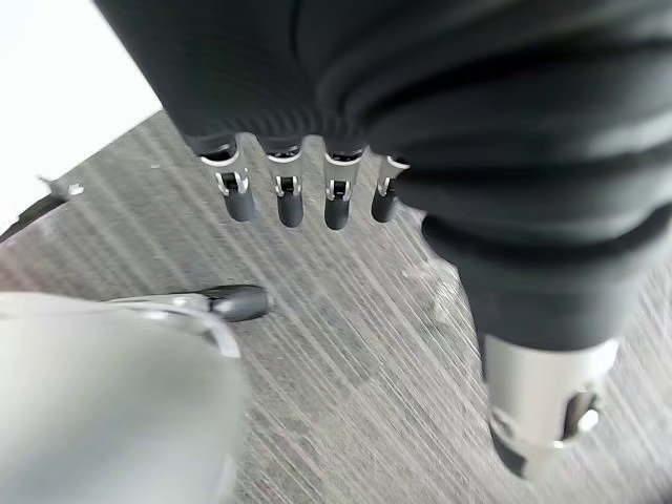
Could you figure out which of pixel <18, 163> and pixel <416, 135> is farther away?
pixel <18, 163>
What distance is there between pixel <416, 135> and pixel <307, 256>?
0.571 m
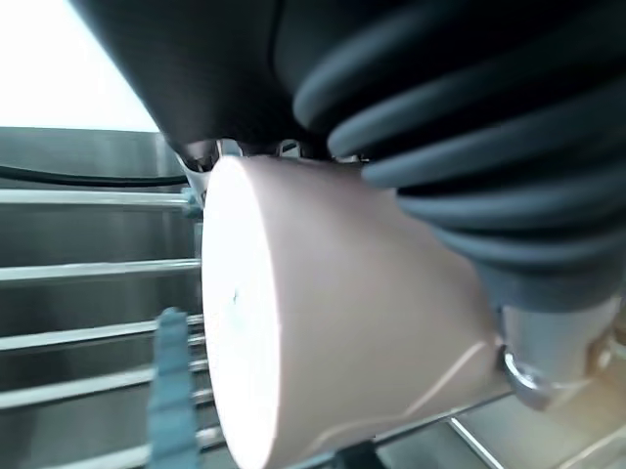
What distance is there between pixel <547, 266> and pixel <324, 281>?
0.046 m
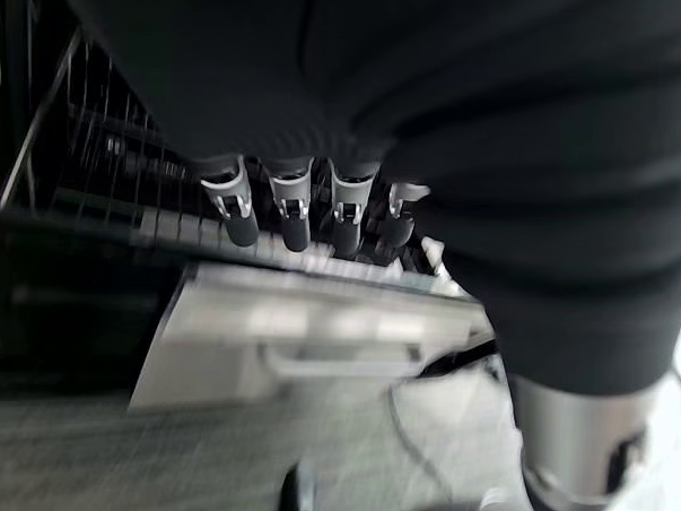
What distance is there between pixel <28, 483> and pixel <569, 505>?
0.731 m
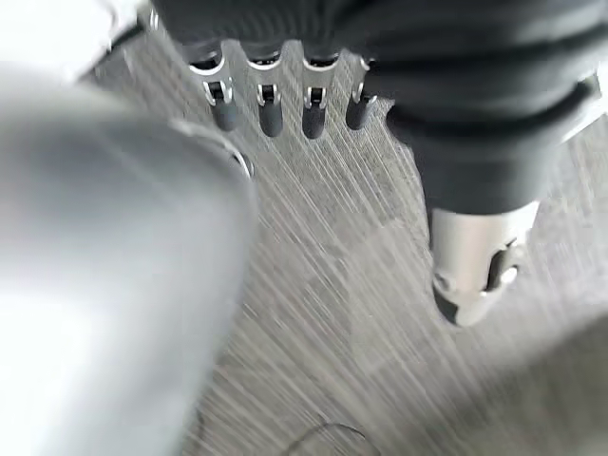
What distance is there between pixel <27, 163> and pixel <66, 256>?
0.038 m
